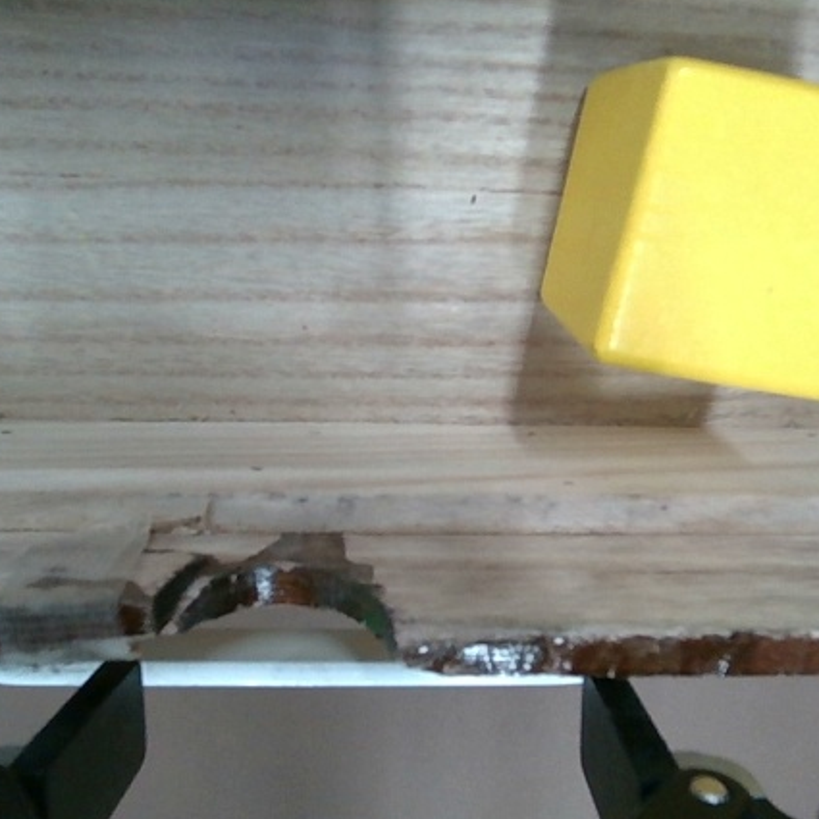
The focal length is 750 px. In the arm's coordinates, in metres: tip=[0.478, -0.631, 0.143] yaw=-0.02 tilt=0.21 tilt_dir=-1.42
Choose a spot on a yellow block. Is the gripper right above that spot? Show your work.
Yellow block: pixel (742, 216)
Where the gripper would land: (365, 613)
Offset right in the image ≈ 0.065 m
Offset up in the image ≈ 0.104 m
Image right, in the arm's axes = (cos(yaw), sin(yaw)) = (cos(-0.02), sin(-0.02)) = (1.000, -0.020)
Image up, in the arm's axes = (-sin(yaw), cos(yaw)) = (0.020, 1.000)
Move = offset right × image right + offset up × image up = 0.065 × (1.000, -0.020) + 0.104 × (0.020, 1.000) = (0.067, 0.103) m
Target = tip + move = (0.478, -0.631) + (0.067, 0.103) = (0.545, -0.528) m
Distance to move = √(0.067² + 0.103²) = 0.123 m
Lined up (within 0.02 m)? 0.123 ≥ 0.02, so no
